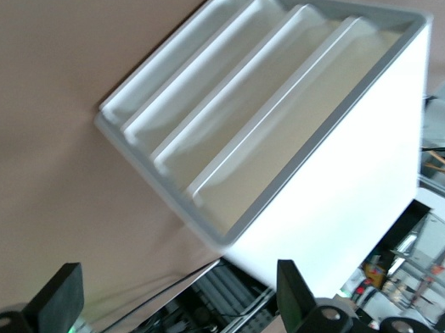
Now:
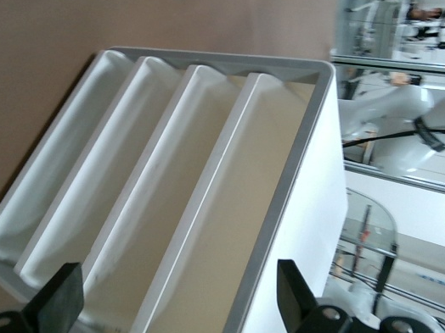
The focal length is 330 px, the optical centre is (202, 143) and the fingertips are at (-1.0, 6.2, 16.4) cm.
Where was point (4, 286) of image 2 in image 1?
[112, 142]
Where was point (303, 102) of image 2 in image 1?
[387, 47]
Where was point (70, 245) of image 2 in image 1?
[162, 129]
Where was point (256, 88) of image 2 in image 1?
[350, 31]
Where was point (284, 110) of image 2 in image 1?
[368, 56]
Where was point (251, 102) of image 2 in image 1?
[342, 42]
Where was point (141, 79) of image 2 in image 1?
[251, 13]
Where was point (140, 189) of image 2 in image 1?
[226, 95]
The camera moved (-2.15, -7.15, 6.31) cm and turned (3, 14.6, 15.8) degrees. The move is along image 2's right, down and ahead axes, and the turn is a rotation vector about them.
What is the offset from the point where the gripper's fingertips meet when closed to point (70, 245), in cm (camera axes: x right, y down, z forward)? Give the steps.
In image 1: (162, 129)
Lens distortion: small
Without the rotation = (162, 129) rotated by (-3, -14.6, -15.8) degrees = (73, 170)
Shift in y = 170 - 245 = -75 px
Pixels from centre = 170 - 143 = 27 px
Depth = (focal length * move down - pixels from centre * move ahead) / shift = (330 * (-7.15) - 27 * 6.31) / (-75) = (-2359.5 - 170.37) / (-75) = -2529.87 / (-75) = 33.7 cm
Right of the camera = (x - centre x) * depth / focal length = (70 - 202) * 33.7 / 330 = -13.5 cm
Down from the camera = (y - centre y) * depth / focal length = (245 - 143) * 33.7 / 330 = 10.4 cm
From the fingertips = (right, down, depth) - fingertips = (-13.5, 10.4, 33.7) - (-1.0, 6.2, 16.4) = (-12.5, 4.2, 17.3) cm
Between the fingers? no
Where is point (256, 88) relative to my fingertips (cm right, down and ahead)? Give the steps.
In image 1: (350, 31)
Lens distortion: small
Without the rotation = (350, 31) rotated by (-3, -14.6, -15.8) degrees = (227, 34)
Shift in y = 34 - 88 = -54 px
Pixels from centre = 34 - 143 = -109 px
Depth = (focal length * move down - pixels from centre * move ahead) / shift = (330 * (-7.15) - (-109) * 6.31) / (-54) = (-2359.5 - (-687.79)) / (-54) = -1671.71 / (-54) = 31.0 cm
Right of the camera = (x - centre x) * depth / focal length = (256 - 202) * 31.0 / 330 = 5.1 cm
Down from the camera = (y - centre y) * depth / focal length = (88 - 143) * 31.0 / 330 = -5.2 cm
From the fingertips = (right, down, depth) - fingertips = (5.1, -5.2, 31.0) - (-1.0, 6.2, 16.4) = (6.1, -11.4, 14.6) cm
Between the fingers? no
